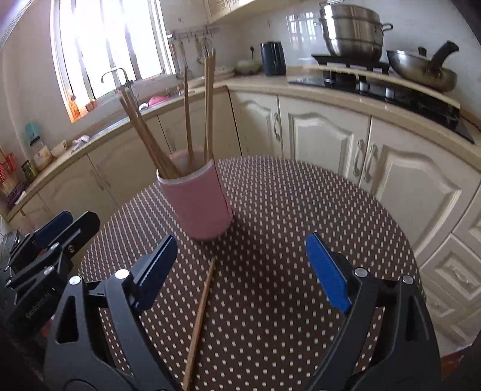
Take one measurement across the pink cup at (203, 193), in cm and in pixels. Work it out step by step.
Real size ≈ 7.5 cm
Opposite edges: (173, 209), (222, 184)
Size in pixels = √((222 - 173)² + (209 - 184)²) = 55 px
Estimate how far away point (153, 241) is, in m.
0.279
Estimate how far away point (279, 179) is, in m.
0.350
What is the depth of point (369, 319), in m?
0.040
